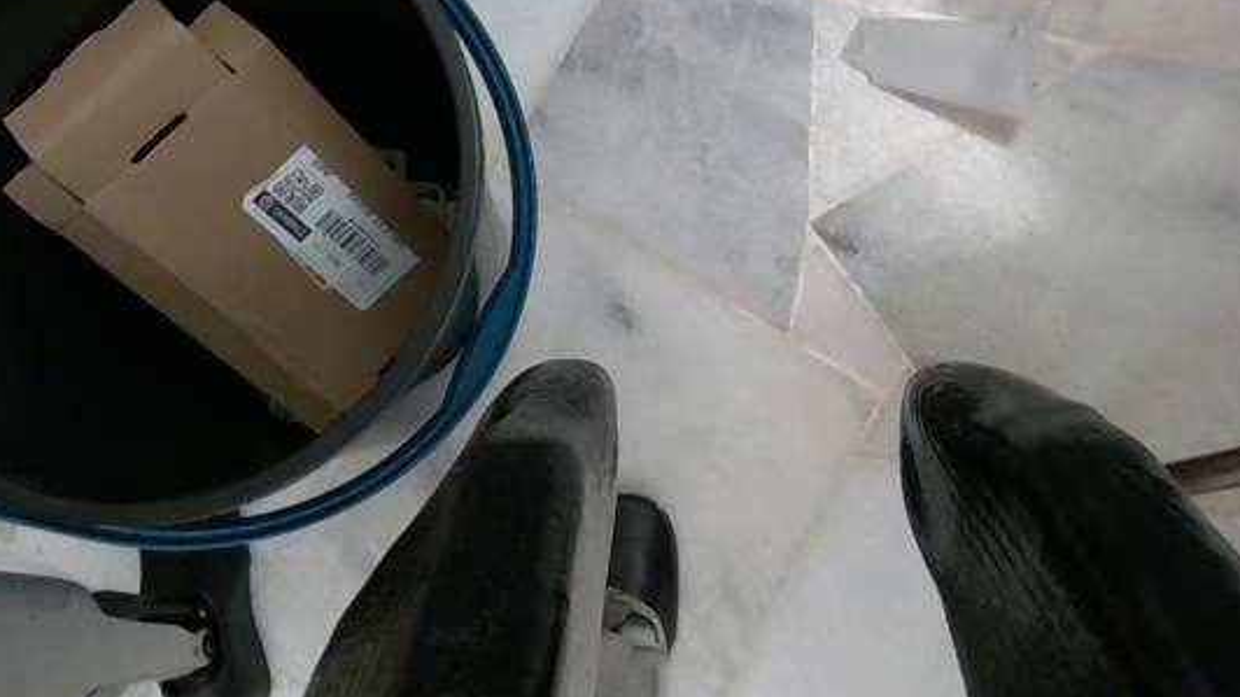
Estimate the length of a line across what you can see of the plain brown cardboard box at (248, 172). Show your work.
Physical size ≈ 15.2 cm
Endpoints: (152, 301), (314, 87)
Size in pixels = √((314 − 152)² + (301 − 87)²) = 268 px
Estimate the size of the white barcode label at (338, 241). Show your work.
Physical size ≈ 9.5 cm
Endpoints: (274, 176), (387, 290)
Size in pixels = √((387 − 274)² + (290 − 176)²) = 161 px
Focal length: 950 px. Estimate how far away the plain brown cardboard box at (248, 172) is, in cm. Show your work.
Distance from the camera = focal length × physical size ÷ size in pixels = 950 × 15.2 ÷ 268 = 53.9 cm
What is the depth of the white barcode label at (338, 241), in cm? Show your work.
Distance from the camera = focal length × physical size ÷ size in pixels = 950 × 9.5 ÷ 161 = 56.1 cm
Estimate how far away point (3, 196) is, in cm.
49.6
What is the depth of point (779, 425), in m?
0.66
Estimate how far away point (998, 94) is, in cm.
67.5
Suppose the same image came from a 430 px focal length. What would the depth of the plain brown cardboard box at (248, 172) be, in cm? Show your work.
Distance from the camera = focal length × physical size ÷ size in pixels = 430 × 15.2 ÷ 268 = 24.4 cm
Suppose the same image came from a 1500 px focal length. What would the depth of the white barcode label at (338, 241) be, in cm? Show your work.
Distance from the camera = focal length × physical size ÷ size in pixels = 1500 × 9.5 ÷ 161 = 88.5 cm
